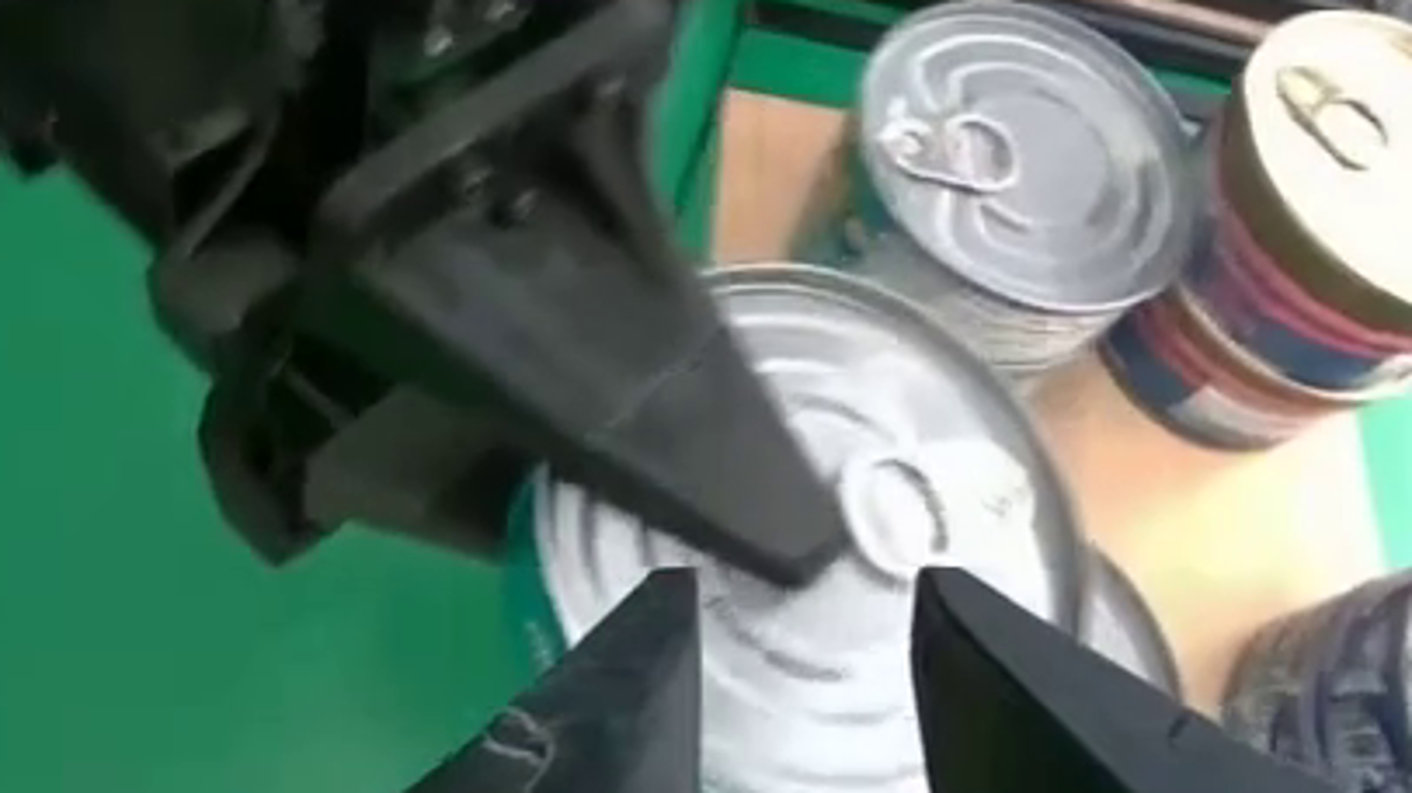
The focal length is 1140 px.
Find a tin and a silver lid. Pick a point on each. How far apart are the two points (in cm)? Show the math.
Tin: pixel (1392, 231), depth ≈ 24.8 cm
Silver lid: pixel (1020, 130), depth ≈ 26.5 cm
Gap across the image ≈ 8.2 cm
Depth gap = 26.5 - 24.8 = 1.7 cm
Straight-line distance = √(gap across the image² + depth gap²) = √(8.2² + 1.7²) = 8.4 cm
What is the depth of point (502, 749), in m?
0.070
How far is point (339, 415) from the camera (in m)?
0.184
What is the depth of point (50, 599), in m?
0.379
